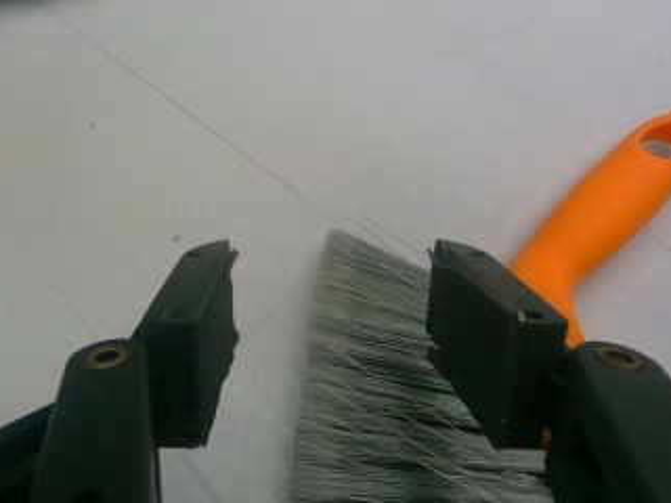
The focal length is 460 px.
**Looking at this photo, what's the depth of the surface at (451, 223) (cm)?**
17.6 cm.

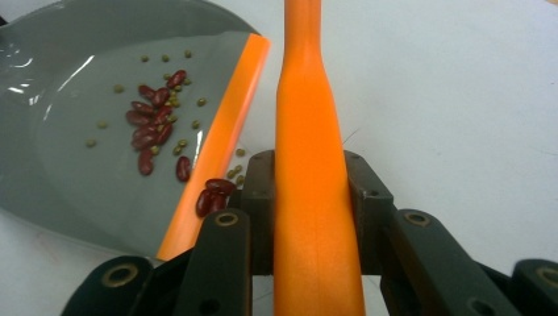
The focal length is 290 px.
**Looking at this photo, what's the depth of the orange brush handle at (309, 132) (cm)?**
9.7 cm.

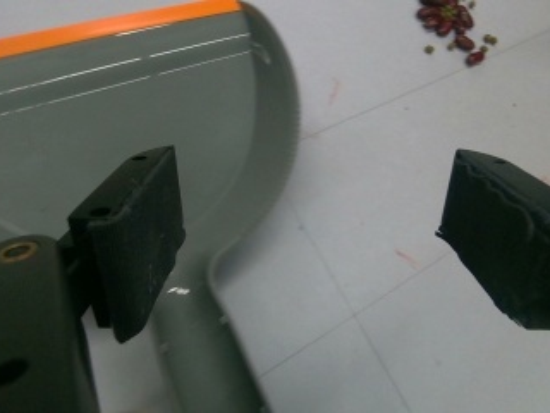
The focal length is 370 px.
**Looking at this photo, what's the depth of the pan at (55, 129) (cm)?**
18.3 cm.

